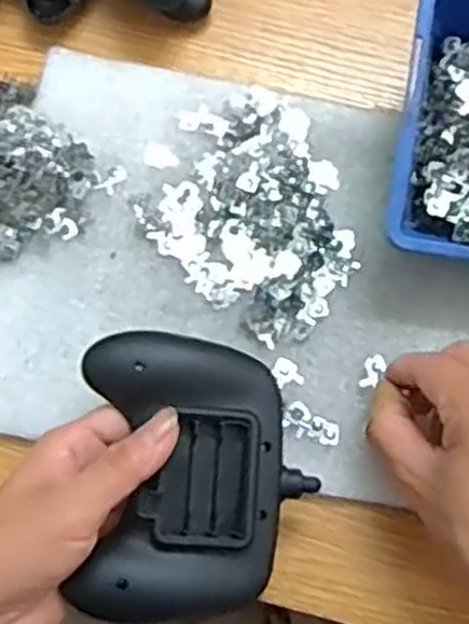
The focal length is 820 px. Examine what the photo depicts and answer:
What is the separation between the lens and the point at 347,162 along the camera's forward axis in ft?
1.447

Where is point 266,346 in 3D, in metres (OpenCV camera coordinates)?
(0.016, 0.017, 0.408)

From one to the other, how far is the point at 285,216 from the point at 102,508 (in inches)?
7.15

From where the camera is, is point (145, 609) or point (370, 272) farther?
point (370, 272)

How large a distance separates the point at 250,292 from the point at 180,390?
79 millimetres

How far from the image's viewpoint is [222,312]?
415mm

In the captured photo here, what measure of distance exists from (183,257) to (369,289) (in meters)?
0.097

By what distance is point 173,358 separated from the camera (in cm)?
36.0

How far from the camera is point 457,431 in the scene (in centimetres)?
32.5

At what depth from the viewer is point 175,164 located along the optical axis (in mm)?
435

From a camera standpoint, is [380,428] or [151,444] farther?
[380,428]

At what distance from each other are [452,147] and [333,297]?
0.311ft

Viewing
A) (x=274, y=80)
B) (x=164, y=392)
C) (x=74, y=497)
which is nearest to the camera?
(x=74, y=497)

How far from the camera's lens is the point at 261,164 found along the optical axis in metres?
0.428

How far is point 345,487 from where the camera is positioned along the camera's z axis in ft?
1.288

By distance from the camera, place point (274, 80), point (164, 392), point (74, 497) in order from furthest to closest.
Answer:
point (274, 80)
point (164, 392)
point (74, 497)

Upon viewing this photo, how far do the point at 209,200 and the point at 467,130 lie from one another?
0.439 ft

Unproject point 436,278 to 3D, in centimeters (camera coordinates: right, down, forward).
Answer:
(10.4, -1.7, 42.2)

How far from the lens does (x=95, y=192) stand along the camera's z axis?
1.408 feet

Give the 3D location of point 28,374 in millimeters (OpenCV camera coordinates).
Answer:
(-103, 31, 408)

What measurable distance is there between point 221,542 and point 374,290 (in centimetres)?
15.4

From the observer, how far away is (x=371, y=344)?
411 millimetres

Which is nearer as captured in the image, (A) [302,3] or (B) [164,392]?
(B) [164,392]
